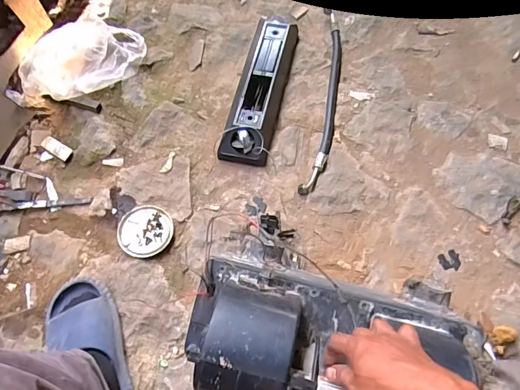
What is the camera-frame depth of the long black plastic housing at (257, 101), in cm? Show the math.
Opposite edges: (279, 19), (239, 163)
Real span across the view: about 33.4 cm
Apparent span = sqrt((279 - 239)^2 + (163 - 19)^2) = 149 px
Focal length: about 430 px
Depth = focal length * real span / apparent span = 430 * 33.4 / 149 = 96.4 cm
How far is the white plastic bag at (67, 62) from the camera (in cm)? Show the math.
Opposite edges: (5, 94), (146, 46)
Real span across the view: about 34.1 cm
Apparent span = sqrt((146 - 5)^2 + (94 - 46)^2) = 149 px
Depth = focal length * real span / apparent span = 430 * 34.1 / 149 = 98.4 cm
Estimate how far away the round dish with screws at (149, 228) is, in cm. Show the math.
Opposite edges: (116, 231), (174, 231)
Real span across the view: about 11.3 cm
Apparent span = 174 - 116 = 58 px
Depth = focal length * real span / apparent span = 430 * 11.3 / 58 = 83.8 cm
